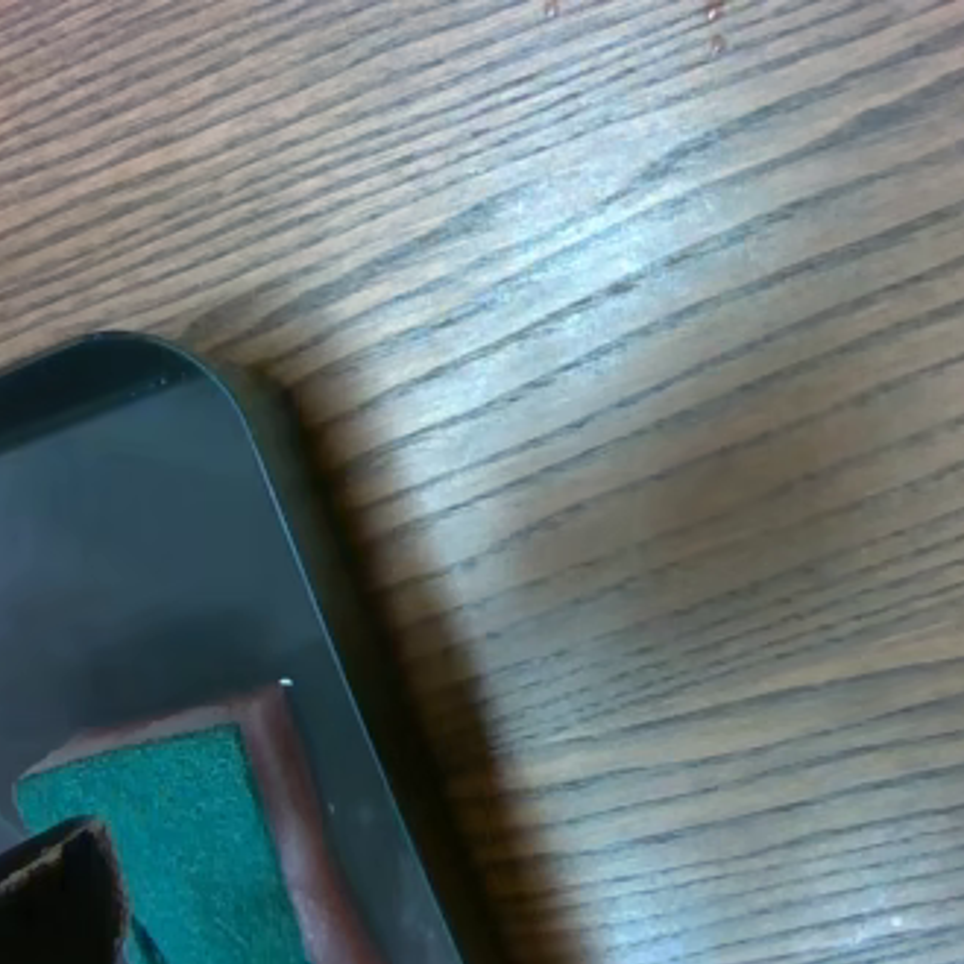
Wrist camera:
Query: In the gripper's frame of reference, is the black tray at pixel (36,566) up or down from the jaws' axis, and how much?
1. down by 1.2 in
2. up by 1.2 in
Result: 1
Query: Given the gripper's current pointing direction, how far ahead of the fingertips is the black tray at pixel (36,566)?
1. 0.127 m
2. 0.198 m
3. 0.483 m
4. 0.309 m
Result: 1
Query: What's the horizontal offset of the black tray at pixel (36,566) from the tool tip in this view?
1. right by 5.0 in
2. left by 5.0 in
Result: 2
